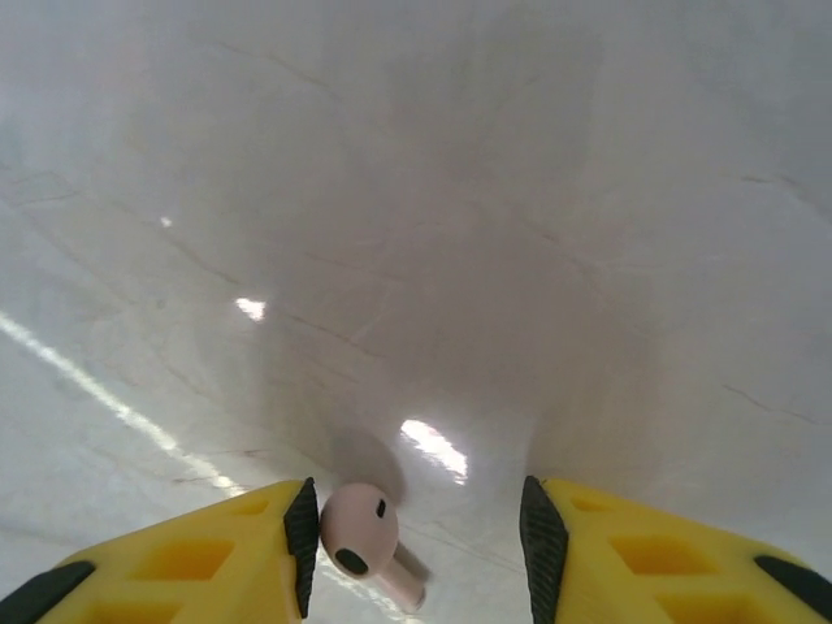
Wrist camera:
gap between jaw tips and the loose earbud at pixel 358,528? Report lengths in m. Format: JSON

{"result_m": 0.012}

